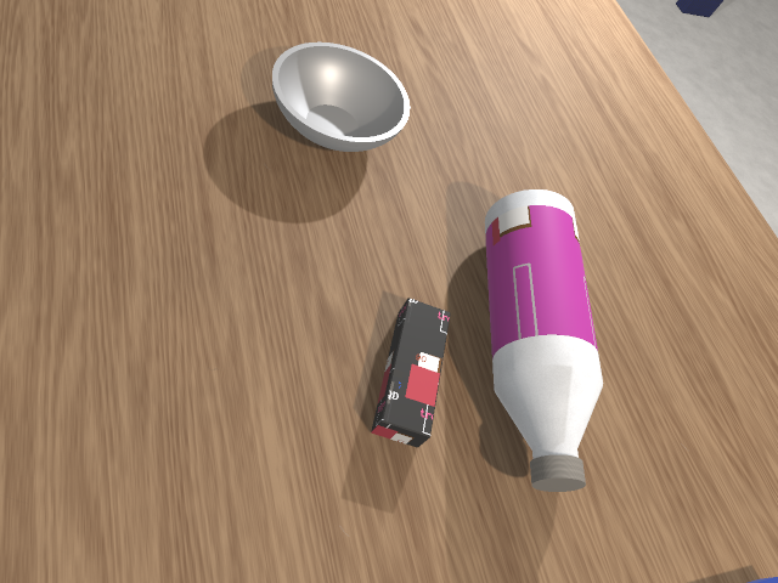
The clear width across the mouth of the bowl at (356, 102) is 9.9 centimetres.
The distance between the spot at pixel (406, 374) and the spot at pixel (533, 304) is 9.1 centimetres.
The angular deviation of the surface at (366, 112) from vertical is 52 deg.
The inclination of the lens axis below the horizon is 53 deg.
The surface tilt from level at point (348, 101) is 37 deg.
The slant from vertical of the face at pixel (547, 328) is 63 deg.
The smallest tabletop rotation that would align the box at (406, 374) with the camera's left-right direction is 78 deg.
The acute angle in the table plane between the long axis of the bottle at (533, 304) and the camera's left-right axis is 87 deg.
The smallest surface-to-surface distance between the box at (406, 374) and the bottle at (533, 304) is 2.8 centimetres.
